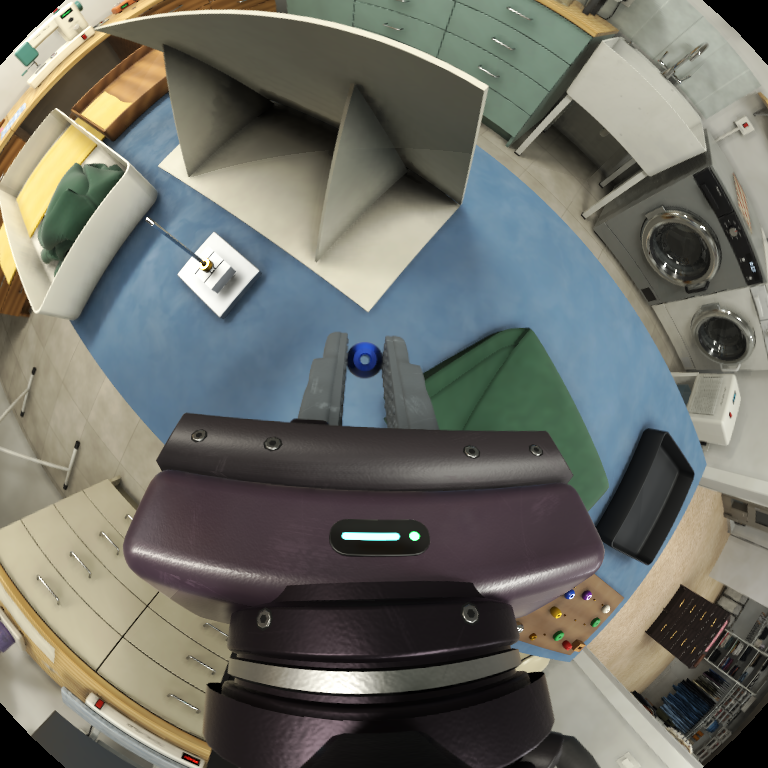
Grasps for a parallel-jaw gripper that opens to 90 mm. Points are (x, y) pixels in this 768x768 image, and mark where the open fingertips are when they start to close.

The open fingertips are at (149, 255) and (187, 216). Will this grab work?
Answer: Yes

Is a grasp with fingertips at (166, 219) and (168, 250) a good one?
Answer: Yes

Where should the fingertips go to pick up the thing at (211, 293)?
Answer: [[157, 246], [176, 223]]

